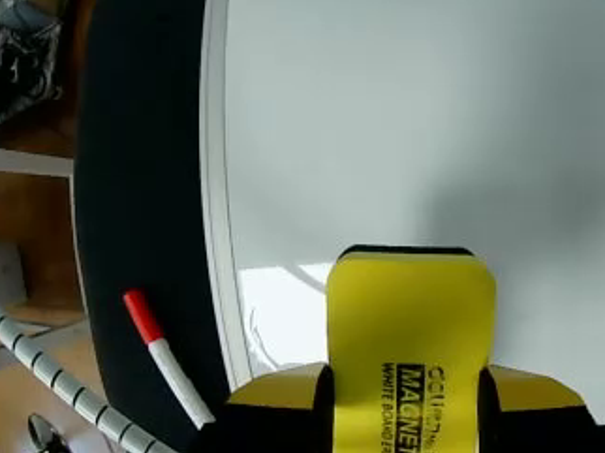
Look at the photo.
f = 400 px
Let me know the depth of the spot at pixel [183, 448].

The distance from the camera to the spot at pixel [183, 448] is 26.9 cm.

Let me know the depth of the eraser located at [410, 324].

The distance from the camera to the eraser located at [410, 324] is 9.9 cm.

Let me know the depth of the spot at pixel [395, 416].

The distance from the camera to the spot at pixel [395, 416] is 10.3 cm.

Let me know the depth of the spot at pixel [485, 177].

The distance from the camera to the spot at pixel [485, 177] is 19.4 cm.

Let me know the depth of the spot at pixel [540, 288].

The distance from the camera to the spot at pixel [540, 288] is 18.9 cm.

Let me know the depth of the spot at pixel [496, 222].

The distance from the camera to the spot at pixel [496, 222] is 19.4 cm.

